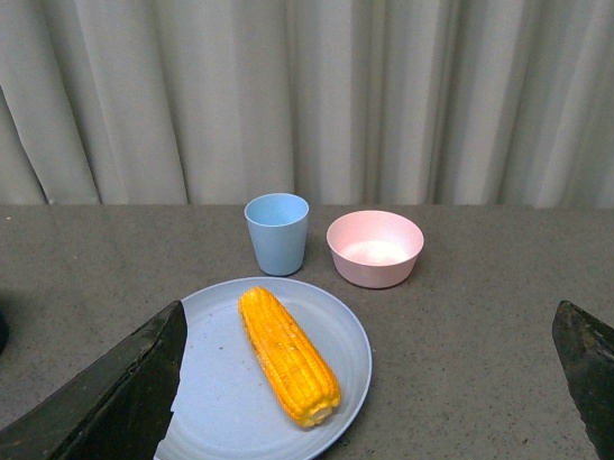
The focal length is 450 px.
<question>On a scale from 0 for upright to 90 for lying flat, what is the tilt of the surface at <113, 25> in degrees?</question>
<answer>approx. 5 degrees</answer>
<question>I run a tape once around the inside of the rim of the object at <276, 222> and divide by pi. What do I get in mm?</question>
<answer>approx. 71 mm</answer>
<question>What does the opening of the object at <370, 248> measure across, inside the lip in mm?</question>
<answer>approx. 118 mm</answer>
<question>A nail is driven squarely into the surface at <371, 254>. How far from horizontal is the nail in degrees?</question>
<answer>approx. 82 degrees</answer>
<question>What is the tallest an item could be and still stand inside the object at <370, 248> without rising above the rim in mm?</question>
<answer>approx. 41 mm</answer>
